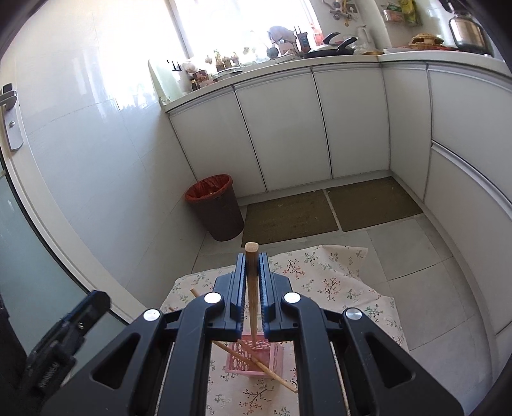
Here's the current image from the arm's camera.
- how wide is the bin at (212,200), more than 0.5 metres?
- Nope.
